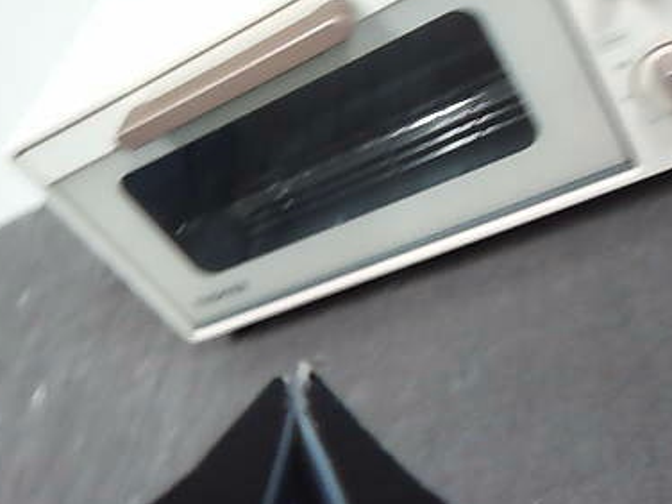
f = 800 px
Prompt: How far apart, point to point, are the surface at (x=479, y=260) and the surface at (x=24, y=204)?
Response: The distance separating the surface at (x=479, y=260) and the surface at (x=24, y=204) is roughly 0.67 meters.

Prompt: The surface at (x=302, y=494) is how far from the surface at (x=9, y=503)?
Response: The surface at (x=9, y=503) and the surface at (x=302, y=494) are 0.52 meters apart.

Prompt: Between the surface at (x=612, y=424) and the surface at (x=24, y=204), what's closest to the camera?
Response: Looking at the surface at (x=612, y=424) and the surface at (x=24, y=204), the camera sits closer to the surface at (x=612, y=424).

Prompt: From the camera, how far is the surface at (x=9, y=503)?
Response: The range from the camera to the surface at (x=9, y=503) is 0.55 meters.

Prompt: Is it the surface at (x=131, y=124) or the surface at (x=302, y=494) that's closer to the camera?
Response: Depth-wise, of the surface at (x=131, y=124) and the surface at (x=302, y=494), the nearer is the surface at (x=302, y=494).

